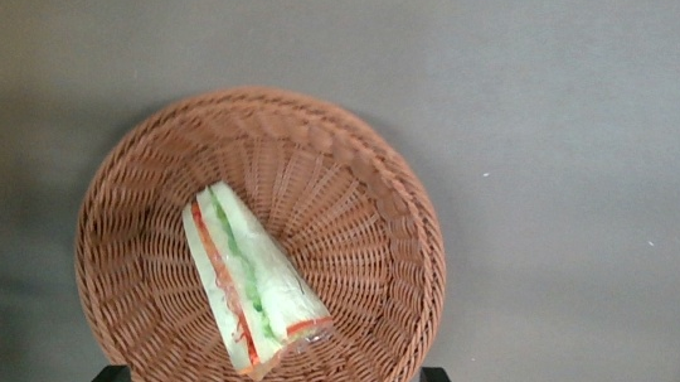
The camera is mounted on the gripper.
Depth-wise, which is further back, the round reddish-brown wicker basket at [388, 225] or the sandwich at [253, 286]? The round reddish-brown wicker basket.
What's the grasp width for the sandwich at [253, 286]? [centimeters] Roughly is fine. 7 cm.
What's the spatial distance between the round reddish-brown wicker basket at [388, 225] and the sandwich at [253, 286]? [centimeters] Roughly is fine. 13 cm.
